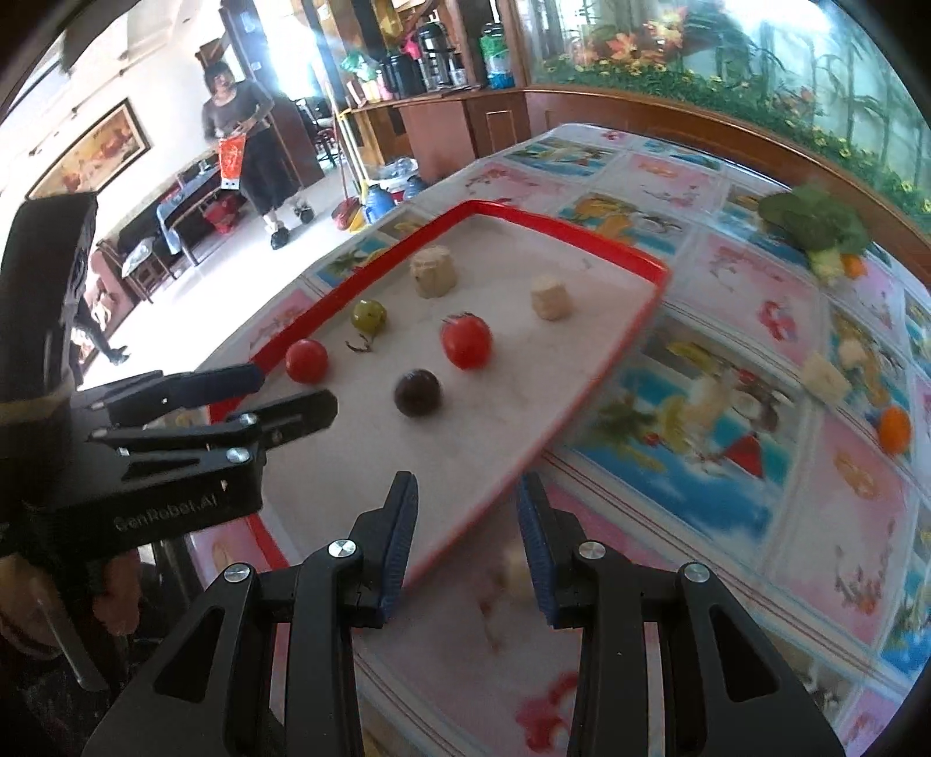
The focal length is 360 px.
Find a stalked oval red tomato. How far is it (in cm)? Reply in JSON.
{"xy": [464, 335], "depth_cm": 20.5}
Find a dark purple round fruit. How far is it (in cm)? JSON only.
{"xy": [418, 395], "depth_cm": 19.5}
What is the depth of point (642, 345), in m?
0.208
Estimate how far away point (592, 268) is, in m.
0.252
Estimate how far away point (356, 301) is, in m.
0.275
